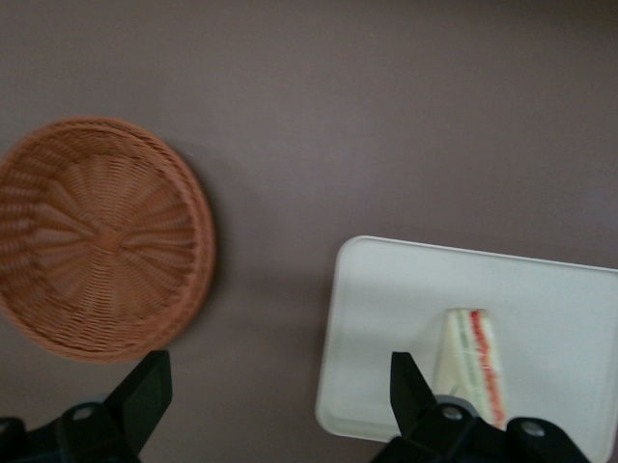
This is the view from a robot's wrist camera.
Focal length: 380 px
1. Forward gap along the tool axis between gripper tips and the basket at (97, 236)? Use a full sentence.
The basket at (97, 236) lies ahead of the gripper tips, along the gripper axis, by 323 millimetres.
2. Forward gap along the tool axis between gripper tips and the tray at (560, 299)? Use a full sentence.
The tray at (560, 299) lies ahead of the gripper tips, along the gripper axis, by 296 millimetres.
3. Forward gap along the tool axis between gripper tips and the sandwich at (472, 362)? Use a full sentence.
The sandwich at (472, 362) lies ahead of the gripper tips, along the gripper axis, by 251 millimetres.
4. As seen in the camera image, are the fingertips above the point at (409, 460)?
Yes.
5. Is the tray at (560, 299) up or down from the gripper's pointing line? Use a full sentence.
To aim directly at the tray at (560, 299), the end effector must shift, in its own frame, down.
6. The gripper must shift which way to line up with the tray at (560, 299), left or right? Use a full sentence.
With the gripper as reference, the tray at (560, 299) sits to the right.
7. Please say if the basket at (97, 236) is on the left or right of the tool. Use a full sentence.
Measured against the claw, the basket at (97, 236) lies left.
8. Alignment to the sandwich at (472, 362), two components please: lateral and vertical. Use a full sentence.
Pointing the fingers straight at the sandwich at (472, 362) calls for a shift of 201 millimetres right and 138 millimetres down.
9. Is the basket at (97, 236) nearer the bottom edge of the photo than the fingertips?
No.
